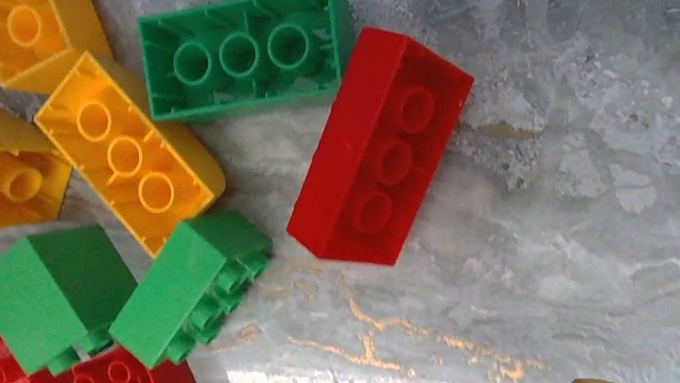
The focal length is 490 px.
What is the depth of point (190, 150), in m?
0.159
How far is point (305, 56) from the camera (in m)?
0.140
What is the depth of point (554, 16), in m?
0.147
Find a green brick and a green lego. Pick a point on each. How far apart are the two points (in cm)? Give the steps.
Green brick: at (65, 284), depth ≈ 16.0 cm
Green lego: at (271, 48), depth ≈ 14.3 cm
Offset across the image ≈ 10.3 cm
Depth offset = 16.0 - 14.3 = 1.7 cm
Straight-line distance = √(offset across the image² + depth offset²) = √(10.3² + 1.7²) = 10.4 cm
